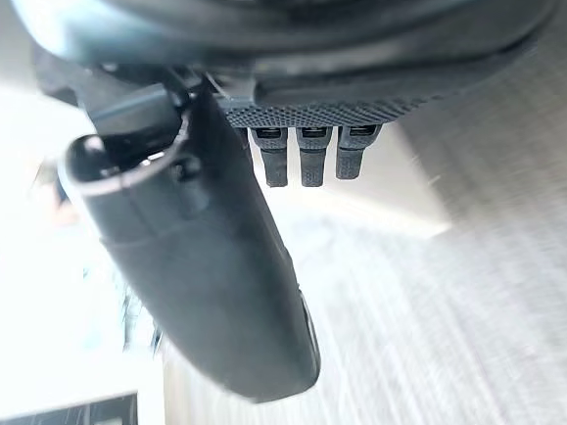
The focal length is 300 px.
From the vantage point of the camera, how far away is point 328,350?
0.848m

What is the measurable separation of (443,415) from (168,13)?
79.2cm

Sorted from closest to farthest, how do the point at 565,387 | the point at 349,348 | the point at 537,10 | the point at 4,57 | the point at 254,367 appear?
the point at 537,10 < the point at 254,367 < the point at 4,57 < the point at 565,387 < the point at 349,348

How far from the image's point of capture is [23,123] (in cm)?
16.7

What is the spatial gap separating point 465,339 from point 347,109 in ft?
2.214

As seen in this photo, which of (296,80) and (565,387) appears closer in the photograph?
(296,80)

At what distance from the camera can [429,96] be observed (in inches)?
2.18

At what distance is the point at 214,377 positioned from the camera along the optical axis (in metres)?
0.068

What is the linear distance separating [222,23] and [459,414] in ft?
2.527

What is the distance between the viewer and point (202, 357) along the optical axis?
0.064 m

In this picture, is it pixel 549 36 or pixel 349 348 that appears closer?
pixel 549 36

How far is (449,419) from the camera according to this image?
1.939 feet

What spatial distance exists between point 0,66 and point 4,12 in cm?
2.9

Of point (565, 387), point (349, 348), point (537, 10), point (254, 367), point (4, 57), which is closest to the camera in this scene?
point (537, 10)

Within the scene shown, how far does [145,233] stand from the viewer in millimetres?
49

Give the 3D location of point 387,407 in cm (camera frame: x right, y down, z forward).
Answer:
(24.4, 45.9, 69.8)

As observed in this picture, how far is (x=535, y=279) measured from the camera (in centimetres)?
51.1

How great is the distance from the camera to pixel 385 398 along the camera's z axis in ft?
2.312

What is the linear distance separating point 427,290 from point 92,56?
0.723m

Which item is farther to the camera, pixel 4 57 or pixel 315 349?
pixel 4 57

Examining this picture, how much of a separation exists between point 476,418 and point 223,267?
0.733 metres

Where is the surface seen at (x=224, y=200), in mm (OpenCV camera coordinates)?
(-10, -2, 52)

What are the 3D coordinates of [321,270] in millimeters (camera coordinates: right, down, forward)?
(115, 176, 896)
